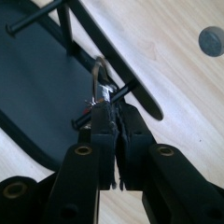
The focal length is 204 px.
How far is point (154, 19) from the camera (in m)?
0.316
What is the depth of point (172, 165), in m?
0.065
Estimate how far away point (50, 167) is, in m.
0.299
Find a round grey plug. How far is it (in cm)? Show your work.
Position in the image: (212, 39)
Edges: (213, 26), (213, 56)
Apparent span = 56 - 26 = 30 px
Actual span ~ 4.9 cm
Distance = focal length * actual span / apparent span = 204 * 4.9 / 30 = 33.3 cm
